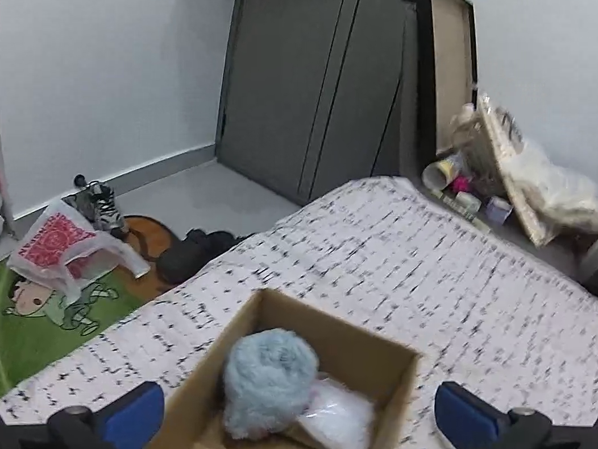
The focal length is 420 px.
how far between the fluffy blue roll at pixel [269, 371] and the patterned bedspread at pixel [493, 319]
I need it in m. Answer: 0.359 m
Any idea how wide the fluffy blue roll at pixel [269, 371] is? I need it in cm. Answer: 6.9 cm
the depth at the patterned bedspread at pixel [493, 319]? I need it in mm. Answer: 541 mm
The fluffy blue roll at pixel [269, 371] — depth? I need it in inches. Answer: 13.1 in
